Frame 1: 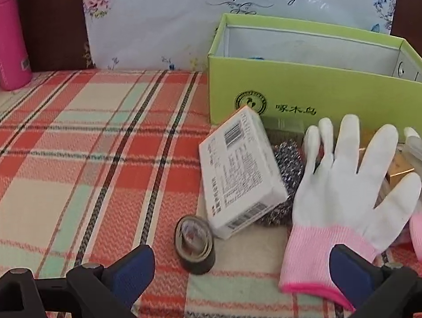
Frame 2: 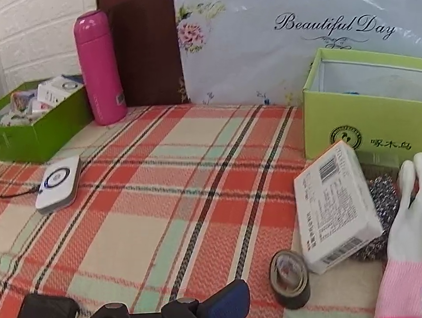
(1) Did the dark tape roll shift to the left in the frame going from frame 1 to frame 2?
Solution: No.
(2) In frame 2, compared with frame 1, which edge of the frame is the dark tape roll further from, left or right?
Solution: Left.
